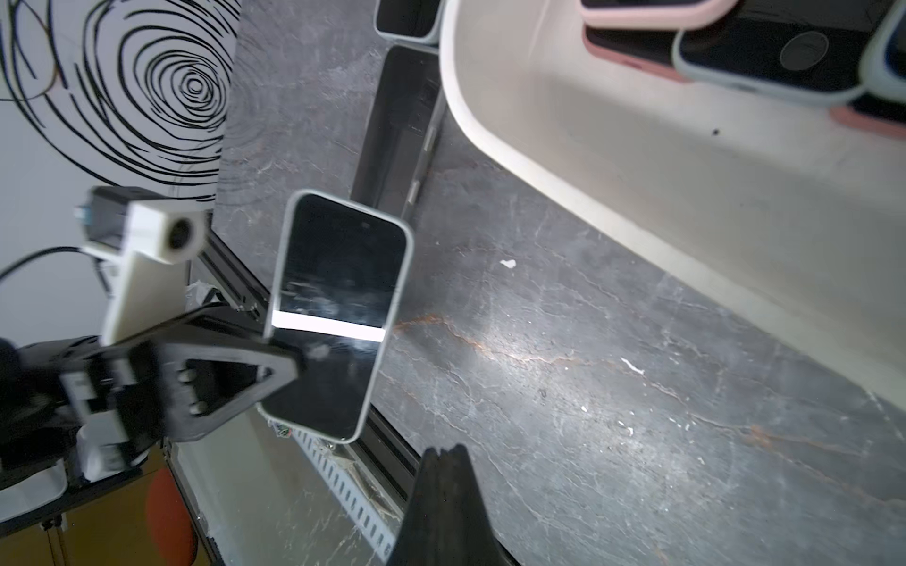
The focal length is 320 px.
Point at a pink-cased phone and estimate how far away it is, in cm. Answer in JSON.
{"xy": [633, 62], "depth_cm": 17.2}
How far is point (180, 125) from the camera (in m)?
0.47
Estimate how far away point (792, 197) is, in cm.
14.9
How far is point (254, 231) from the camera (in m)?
0.43
